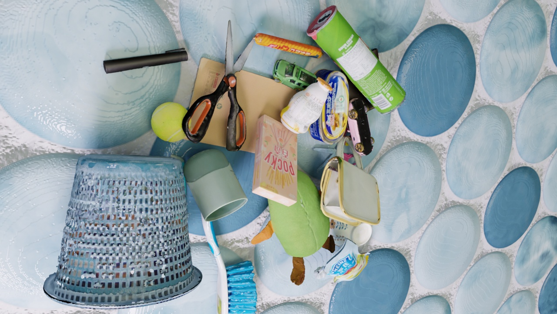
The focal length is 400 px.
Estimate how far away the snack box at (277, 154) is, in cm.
73.2
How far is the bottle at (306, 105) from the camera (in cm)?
75.1
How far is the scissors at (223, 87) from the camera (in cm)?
68.4
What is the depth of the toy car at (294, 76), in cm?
75.9
